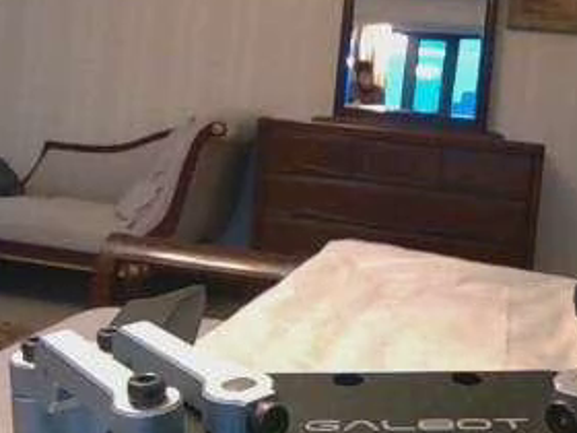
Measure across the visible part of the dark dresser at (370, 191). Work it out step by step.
Real size ≈ 110.8 cm
Opposite edges: (256, 185), (536, 201)
Size in pixels = √((536 − 256)² + (201 − 185)²) = 280 px
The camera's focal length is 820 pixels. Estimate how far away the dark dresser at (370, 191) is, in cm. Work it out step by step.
Depth = focal length × real size / size in pixels = 820 × 110.8 / 280 = 324.5 cm
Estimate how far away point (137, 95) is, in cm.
390.1
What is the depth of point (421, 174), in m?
3.195
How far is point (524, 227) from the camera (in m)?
3.132
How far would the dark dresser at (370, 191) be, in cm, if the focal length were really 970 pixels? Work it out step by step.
Depth = focal length × real size / size in pixels = 970 × 110.8 / 280 = 383.8 cm
